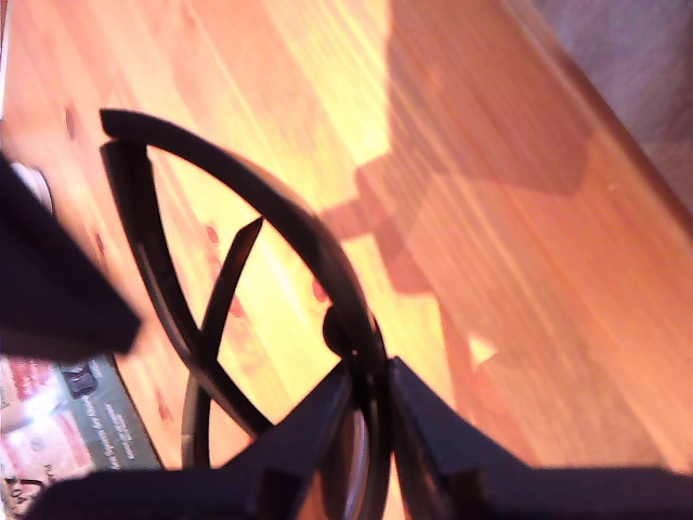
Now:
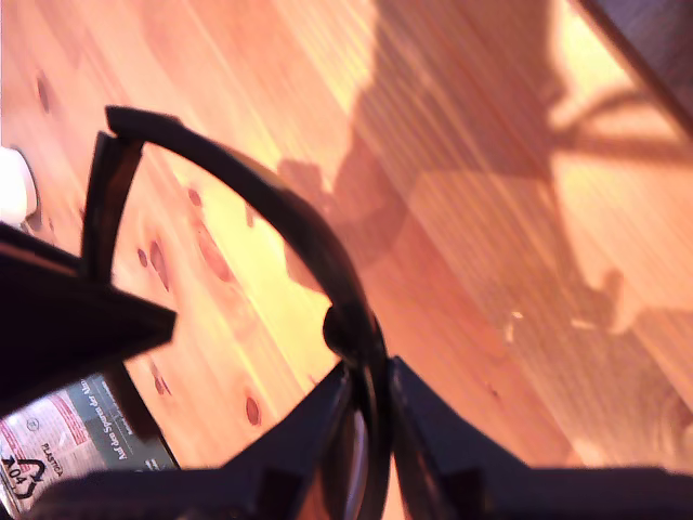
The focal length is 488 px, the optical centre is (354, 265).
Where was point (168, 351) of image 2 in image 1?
[173, 378]
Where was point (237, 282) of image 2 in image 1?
[247, 317]
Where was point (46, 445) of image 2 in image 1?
[48, 466]
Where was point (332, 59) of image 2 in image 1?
[354, 124]
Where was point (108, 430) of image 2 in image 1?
[110, 454]
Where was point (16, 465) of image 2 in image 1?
[18, 485]
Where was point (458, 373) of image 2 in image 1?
hidden
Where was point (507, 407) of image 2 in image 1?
hidden
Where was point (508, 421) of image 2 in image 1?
hidden
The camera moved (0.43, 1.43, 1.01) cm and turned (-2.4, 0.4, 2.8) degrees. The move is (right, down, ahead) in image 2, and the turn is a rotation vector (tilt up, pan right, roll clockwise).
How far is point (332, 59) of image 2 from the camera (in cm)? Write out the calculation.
In image 1: (354, 124)
Lens distortion: small
With the camera's turn undone = (354, 124) rotated by (2.4, -0.4, -2.8) degrees = (343, 102)
Parallax in y = 102 - 59 = 43 px
Pixels from centre = 102 - 265 = -163 px
Depth = (focal length * move down - pixels from centre * move ahead) / parallax = (488 * 1.43 - (-163) * 1.01) / 43 = (697.84 - (-164.63)) / 43 = 862.47 / 43 = 20.1 cm
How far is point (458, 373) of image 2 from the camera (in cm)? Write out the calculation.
In image 1: hidden, so can't triangulate
Estimated depth ≈ 20.6 cm
